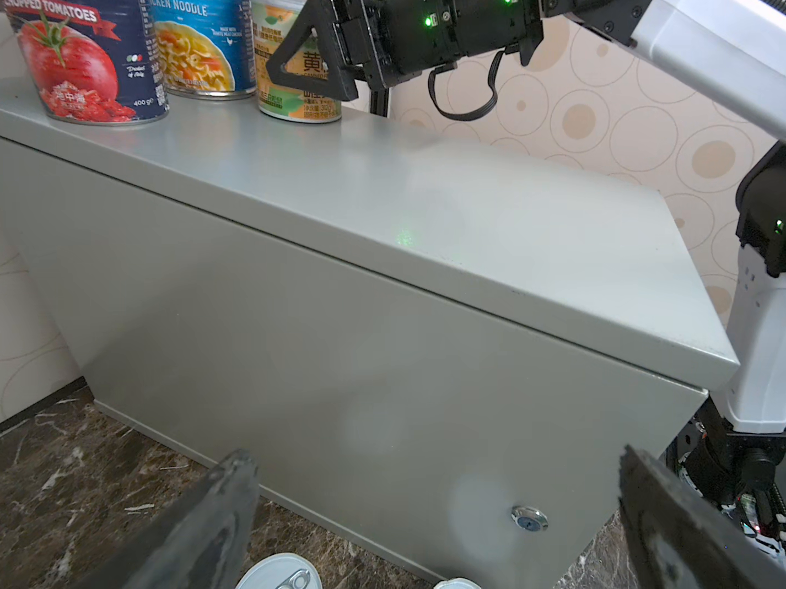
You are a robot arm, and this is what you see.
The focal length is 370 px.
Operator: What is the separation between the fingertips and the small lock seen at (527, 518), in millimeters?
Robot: 219
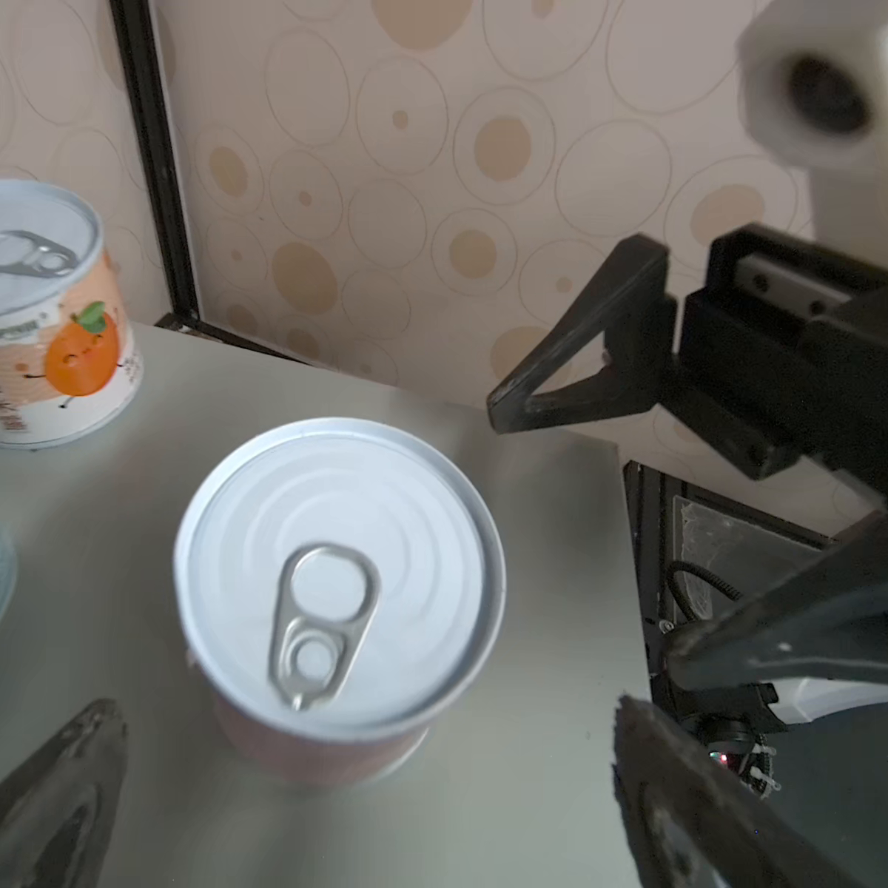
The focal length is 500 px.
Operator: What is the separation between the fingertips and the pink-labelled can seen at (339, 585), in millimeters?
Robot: 27
